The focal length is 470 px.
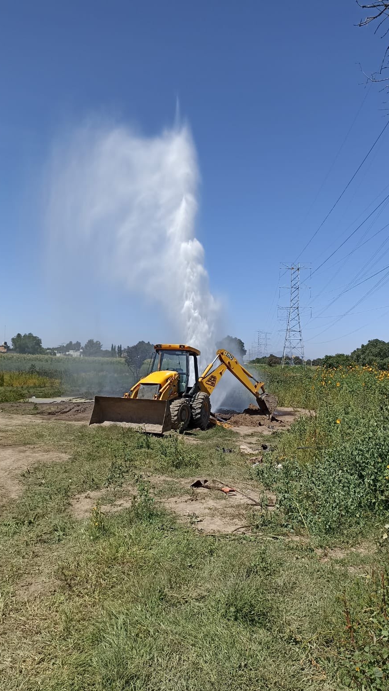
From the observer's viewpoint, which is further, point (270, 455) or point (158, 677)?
point (270, 455)

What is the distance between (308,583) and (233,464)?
540cm

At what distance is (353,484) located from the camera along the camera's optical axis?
5.97 metres

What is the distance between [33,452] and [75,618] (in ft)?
22.9

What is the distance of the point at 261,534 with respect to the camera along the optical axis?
553cm

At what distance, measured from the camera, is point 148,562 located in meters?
4.69

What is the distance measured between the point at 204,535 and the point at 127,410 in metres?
7.42

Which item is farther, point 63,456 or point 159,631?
point 63,456

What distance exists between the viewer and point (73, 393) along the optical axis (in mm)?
27211

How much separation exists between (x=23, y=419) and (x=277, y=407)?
422 inches

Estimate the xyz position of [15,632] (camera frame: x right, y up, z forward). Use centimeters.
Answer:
(-140, -225, 366)

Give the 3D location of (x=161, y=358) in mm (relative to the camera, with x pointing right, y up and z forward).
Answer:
(-1028, -423, 14520)

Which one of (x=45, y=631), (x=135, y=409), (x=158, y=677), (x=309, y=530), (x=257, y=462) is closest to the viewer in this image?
(x=158, y=677)

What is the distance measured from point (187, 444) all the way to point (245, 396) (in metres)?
11.3

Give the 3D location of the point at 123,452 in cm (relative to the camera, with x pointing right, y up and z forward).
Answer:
(-149, -226, 988)

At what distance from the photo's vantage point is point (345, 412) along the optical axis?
9909 mm

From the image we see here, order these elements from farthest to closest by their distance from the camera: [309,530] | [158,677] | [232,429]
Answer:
1. [232,429]
2. [309,530]
3. [158,677]

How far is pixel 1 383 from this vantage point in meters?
29.3

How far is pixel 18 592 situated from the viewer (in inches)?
169

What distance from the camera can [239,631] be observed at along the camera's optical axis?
3.46 m

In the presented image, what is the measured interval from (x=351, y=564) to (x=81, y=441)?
7830 mm

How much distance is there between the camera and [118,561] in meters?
4.73

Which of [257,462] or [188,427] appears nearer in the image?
[257,462]
